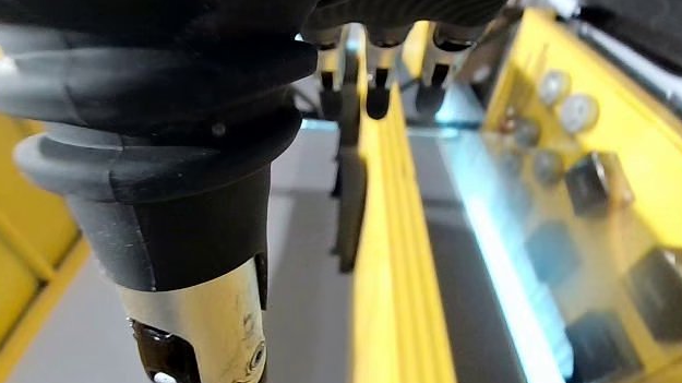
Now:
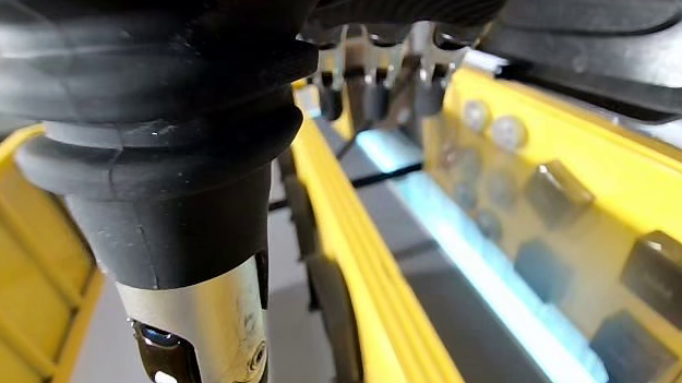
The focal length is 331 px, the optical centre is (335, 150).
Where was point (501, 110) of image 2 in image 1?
[581, 87]
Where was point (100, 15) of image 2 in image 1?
on the gripper
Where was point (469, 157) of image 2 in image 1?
[528, 129]
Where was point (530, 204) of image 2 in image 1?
[568, 189]
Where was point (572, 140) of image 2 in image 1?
[639, 136]
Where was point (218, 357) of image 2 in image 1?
on the gripper
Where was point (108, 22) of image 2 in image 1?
on the gripper
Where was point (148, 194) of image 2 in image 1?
on the gripper
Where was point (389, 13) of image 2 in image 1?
on the gripper
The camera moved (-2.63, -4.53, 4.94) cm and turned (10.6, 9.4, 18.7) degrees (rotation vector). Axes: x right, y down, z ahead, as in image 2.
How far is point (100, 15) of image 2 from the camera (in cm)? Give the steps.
In image 1: it moves with the camera, so can't triangulate
Depth by eye ~ 4.8 cm
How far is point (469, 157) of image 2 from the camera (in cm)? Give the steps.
In image 1: (528, 129)
Lens distortion: small
Corrected for the turn = (528, 129) rotated by (-10.6, -9.4, -18.7) degrees = (455, 141)
Shift in y = 141 - 157 = -16 px
Pixels from centre = 141 - 150 = -9 px
Depth = (focal length * move down - pixels from centre * move ahead) / shift = (331 * (-4.53) - (-9) * 4.94) / (-16) = (-1499.43 - (-44.46)) / (-16) = -1454.97 / (-16) = 90.9 cm
